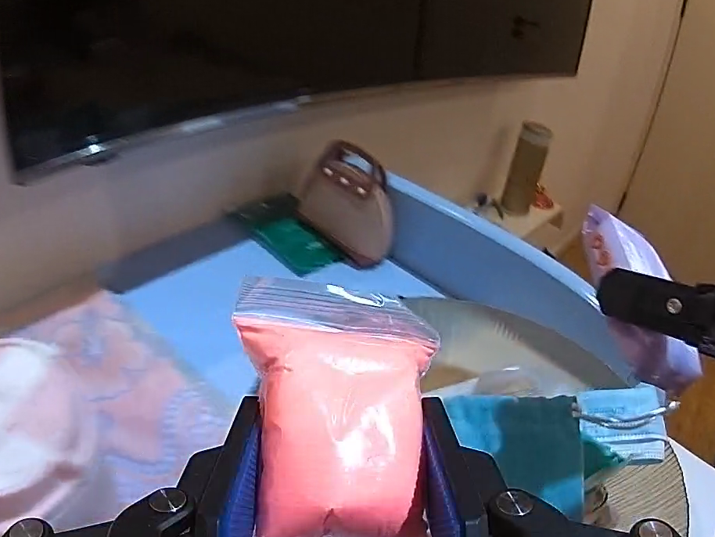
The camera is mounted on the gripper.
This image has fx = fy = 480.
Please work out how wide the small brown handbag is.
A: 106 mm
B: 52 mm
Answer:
A: 106 mm
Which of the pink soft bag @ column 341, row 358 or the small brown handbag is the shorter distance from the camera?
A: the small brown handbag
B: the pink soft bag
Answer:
B: the pink soft bag
